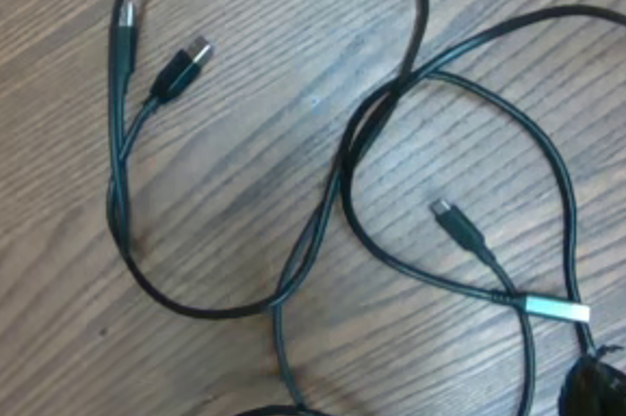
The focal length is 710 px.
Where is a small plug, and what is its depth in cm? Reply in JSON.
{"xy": [189, 61], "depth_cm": 37.5}
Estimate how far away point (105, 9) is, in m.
0.391
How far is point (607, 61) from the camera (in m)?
0.351
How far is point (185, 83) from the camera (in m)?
0.378
